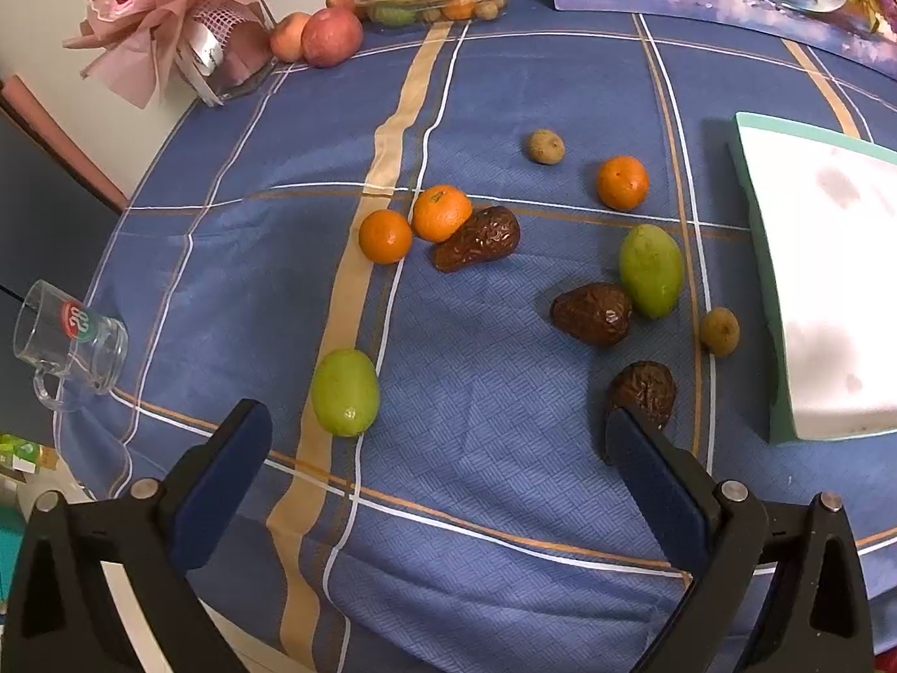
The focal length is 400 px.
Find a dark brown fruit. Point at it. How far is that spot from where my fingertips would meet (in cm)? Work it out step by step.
Where the fingertips would meet: pixel (433, 388), depth ≈ 13.1 cm
Dark brown fruit: pixel (488, 234), depth ≈ 23.6 cm
Ahead = object depth − fingertip depth = 23.6 − 13.1 = 10.5 cm
Right of the fingertips ≈ 3.2 cm
Down from the fingertips ≈ -6.3 cm
Distance = √(ahead² + right² + down²) = √(10.5² + 3.2² + (-6.3)²) = 12.7 cm
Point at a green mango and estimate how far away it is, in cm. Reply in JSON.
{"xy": [649, 255], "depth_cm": 19.4}
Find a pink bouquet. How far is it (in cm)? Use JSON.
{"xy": [178, 3], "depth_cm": 26.4}
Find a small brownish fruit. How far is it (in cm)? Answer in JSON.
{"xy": [718, 332], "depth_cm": 17.8}
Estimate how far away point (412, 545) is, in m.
0.19
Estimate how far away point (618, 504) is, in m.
0.17
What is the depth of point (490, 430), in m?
0.21
